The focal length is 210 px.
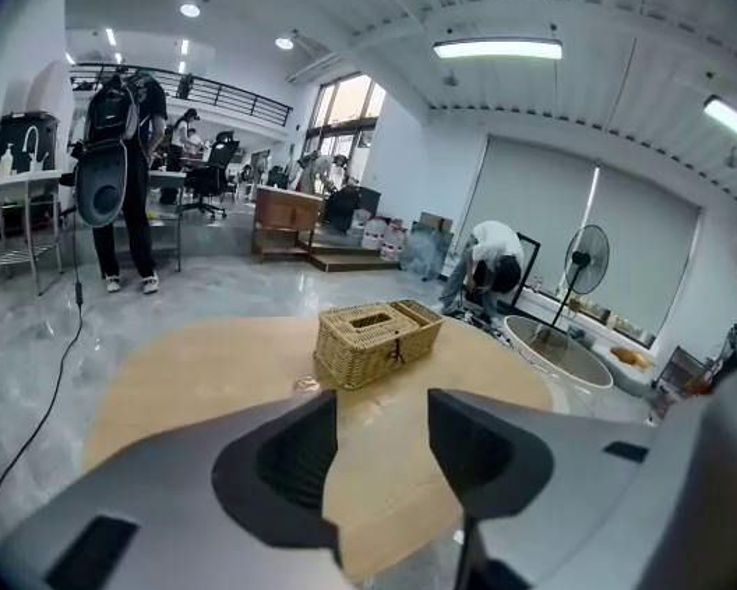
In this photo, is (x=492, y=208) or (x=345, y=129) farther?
(x=345, y=129)

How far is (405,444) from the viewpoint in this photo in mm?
299

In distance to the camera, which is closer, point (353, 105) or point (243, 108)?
point (353, 105)

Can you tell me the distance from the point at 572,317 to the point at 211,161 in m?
5.547

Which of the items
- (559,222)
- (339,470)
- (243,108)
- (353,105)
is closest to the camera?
(339,470)

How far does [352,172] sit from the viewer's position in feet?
16.897

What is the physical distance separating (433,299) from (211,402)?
99.30 inches

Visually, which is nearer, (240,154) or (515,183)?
(515,183)

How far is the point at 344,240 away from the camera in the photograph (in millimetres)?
3326

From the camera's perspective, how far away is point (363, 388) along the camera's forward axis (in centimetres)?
39.3

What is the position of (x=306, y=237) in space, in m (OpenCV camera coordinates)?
(-0.840, -0.761, 2.733)

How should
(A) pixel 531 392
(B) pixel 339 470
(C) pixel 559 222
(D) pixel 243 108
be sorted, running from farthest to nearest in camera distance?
(D) pixel 243 108
(C) pixel 559 222
(A) pixel 531 392
(B) pixel 339 470

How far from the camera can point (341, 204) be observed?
12.712 feet

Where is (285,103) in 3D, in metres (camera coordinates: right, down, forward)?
(-3.378, -7.295, 6.154)

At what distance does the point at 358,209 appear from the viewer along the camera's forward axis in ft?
11.673

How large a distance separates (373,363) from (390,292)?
6.770 feet

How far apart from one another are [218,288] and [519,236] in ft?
10.869

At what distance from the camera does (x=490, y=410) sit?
0.190 feet

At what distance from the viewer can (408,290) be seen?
2.616 meters

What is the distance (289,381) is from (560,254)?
148.15 inches

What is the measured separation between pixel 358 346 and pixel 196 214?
10.243ft

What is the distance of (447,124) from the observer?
3.057m

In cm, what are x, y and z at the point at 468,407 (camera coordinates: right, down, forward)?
(3.3, 3.9, 6.3)
